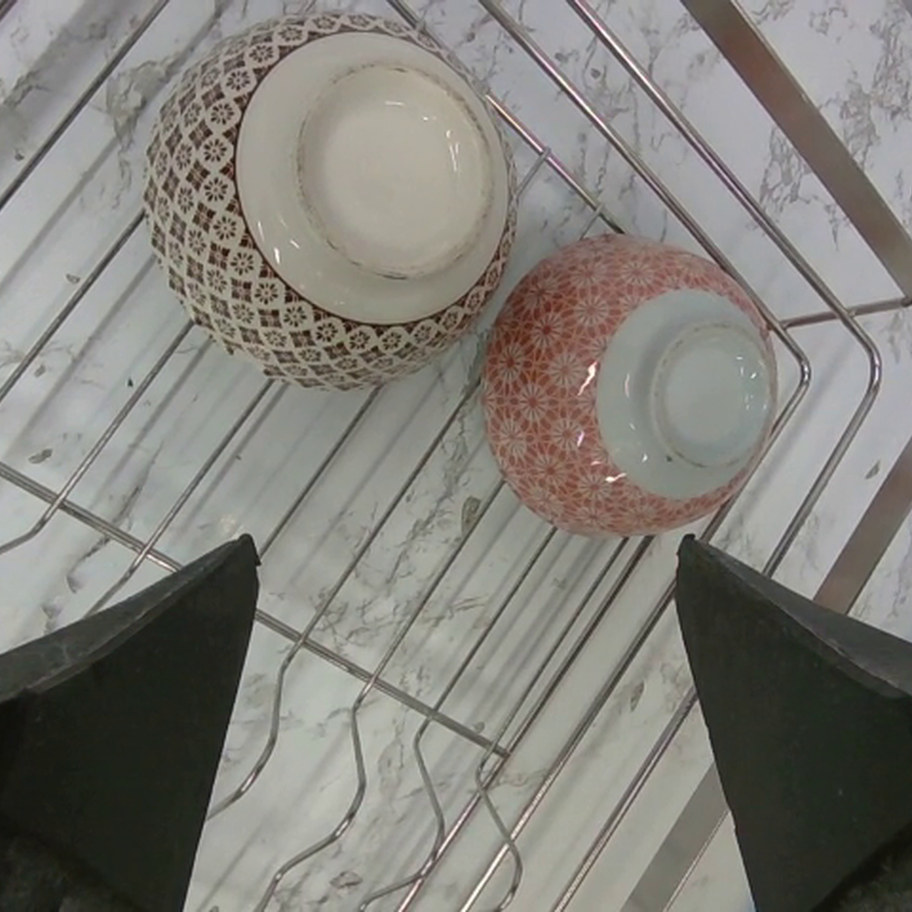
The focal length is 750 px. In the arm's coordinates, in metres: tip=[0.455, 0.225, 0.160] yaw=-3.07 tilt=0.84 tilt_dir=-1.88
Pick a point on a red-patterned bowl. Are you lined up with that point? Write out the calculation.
Red-patterned bowl: pixel (631, 379)
Going straight down, the gripper lands at: (322, 476)
Offset right in the picture ~ 0.083 m
Offset up in the picture ~ 0.036 m
Picture right, in the arm's axes = (cos(yaw), sin(yaw)) = (cos(-3.07), sin(-3.07)) = (-0.997, -0.072)
Picture up, in the arm's axes = (-sin(yaw), cos(yaw)) = (0.072, -0.997)
Move = offset right * picture right + offset up * picture up = 0.083 * (-0.997, -0.072) + 0.036 * (0.072, -0.997) = (-0.080, -0.042) m
Goal = tip + move = (0.455, 0.225) + (-0.080, -0.042) = (0.375, 0.183) m
Length of the move = sqrt((-0.080)**2 + (-0.042)**2) = 0.090 m
Lined up (within 0.02 m)? 0.090 >= 0.02, so no
